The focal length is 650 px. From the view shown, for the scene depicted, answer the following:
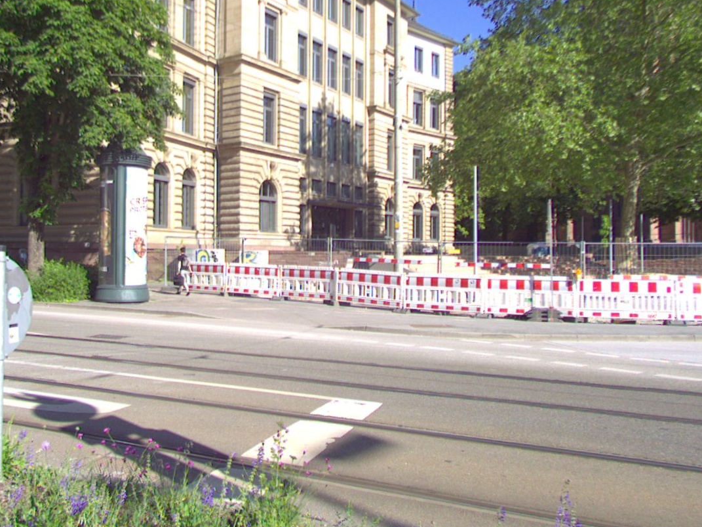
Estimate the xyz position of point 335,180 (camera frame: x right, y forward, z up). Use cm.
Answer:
(-106, 4290, 528)

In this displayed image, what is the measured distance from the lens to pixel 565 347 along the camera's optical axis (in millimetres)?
12303

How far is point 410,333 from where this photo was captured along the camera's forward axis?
1356 cm

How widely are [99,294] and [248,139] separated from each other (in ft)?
56.0

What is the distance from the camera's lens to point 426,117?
184 feet

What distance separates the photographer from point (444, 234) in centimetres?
5769

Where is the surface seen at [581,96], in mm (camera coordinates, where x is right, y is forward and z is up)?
(9412, 29007, 6790)

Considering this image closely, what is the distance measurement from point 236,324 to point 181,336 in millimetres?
3212

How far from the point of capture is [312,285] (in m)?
25.1

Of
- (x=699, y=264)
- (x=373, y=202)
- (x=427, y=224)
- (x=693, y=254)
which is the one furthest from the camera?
(x=693, y=254)

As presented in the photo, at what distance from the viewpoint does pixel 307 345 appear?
35.8 ft

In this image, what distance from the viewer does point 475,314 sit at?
19361 millimetres

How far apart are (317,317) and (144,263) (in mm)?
6178

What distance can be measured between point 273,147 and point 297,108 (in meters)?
3.15

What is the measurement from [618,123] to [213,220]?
1893 cm

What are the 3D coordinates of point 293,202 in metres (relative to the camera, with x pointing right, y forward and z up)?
(-3.33, 37.53, 3.39)

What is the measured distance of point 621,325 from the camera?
55.0ft

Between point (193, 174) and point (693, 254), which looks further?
point (693, 254)

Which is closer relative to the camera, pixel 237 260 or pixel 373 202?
pixel 237 260

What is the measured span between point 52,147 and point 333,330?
1357 centimetres

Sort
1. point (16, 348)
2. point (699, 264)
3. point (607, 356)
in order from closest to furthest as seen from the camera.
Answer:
1. point (16, 348)
2. point (607, 356)
3. point (699, 264)

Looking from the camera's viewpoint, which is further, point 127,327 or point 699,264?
point 699,264

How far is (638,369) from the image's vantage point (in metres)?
9.70
